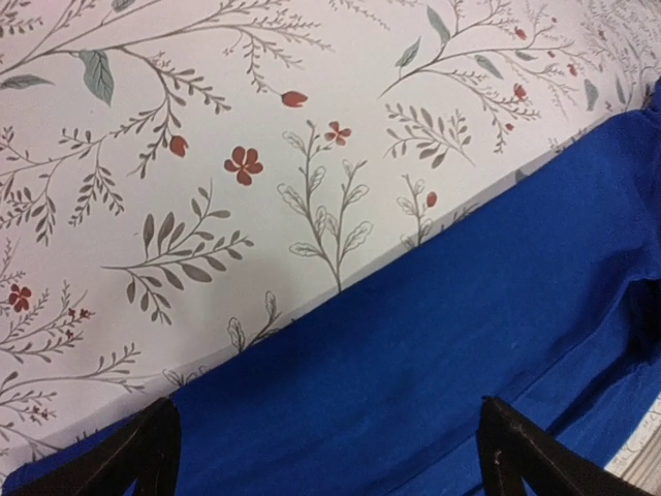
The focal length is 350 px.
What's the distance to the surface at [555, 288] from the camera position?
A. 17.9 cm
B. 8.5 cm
A. 17.9 cm
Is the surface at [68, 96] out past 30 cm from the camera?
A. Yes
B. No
B. No
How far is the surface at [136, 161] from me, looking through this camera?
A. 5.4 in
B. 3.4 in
A. 5.4 in
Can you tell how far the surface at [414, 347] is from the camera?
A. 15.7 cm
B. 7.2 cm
A. 15.7 cm
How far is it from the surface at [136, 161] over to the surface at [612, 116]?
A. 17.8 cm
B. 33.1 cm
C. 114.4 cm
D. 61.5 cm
B. 33.1 cm
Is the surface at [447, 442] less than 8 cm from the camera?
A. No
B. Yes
A. No
